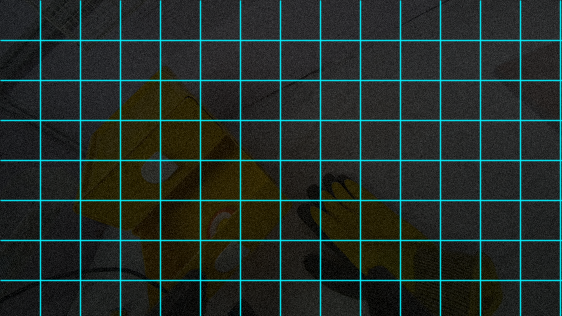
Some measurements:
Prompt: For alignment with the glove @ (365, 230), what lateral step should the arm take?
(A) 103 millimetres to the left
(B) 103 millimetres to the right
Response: (B) 103 millimetres to the right

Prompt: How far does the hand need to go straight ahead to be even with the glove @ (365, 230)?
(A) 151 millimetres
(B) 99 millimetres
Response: (A) 151 millimetres

